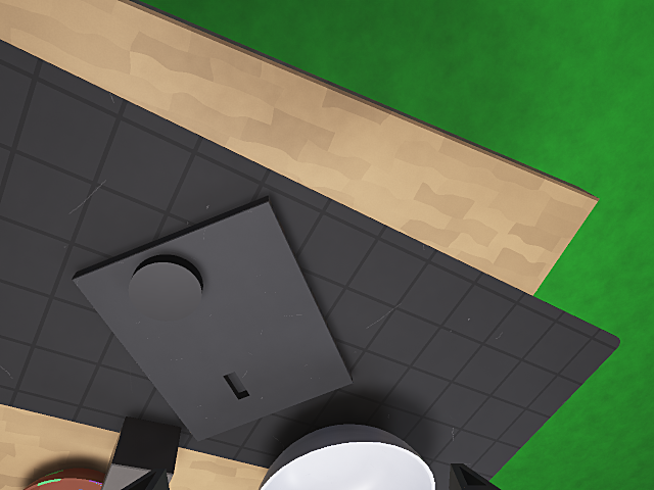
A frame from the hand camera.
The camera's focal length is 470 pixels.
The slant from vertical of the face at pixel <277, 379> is 90 deg.
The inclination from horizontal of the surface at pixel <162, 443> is 90 deg.
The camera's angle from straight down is 29 deg.
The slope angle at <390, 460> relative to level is 37 deg.
